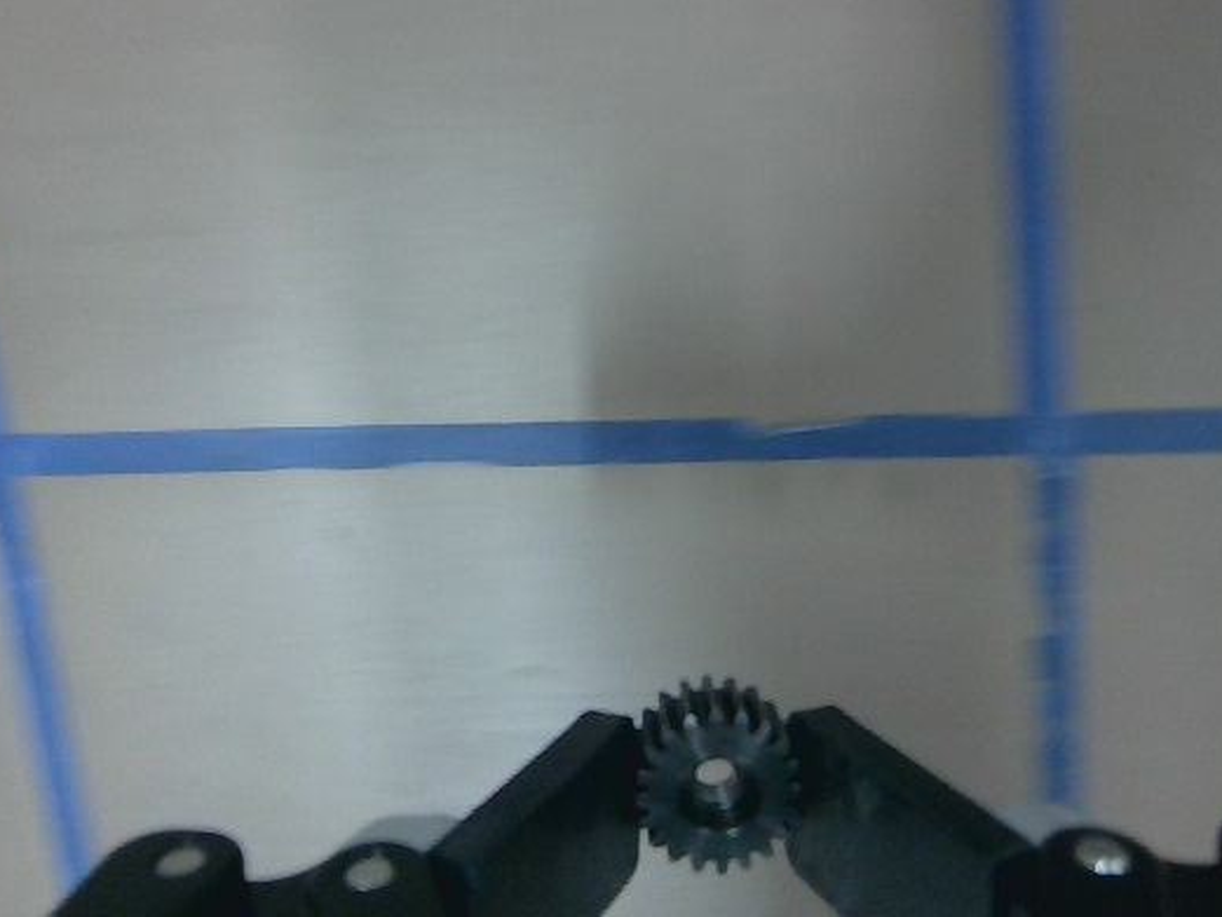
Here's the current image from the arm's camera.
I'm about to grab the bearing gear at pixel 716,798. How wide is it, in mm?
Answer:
The bearing gear at pixel 716,798: about 20 mm.
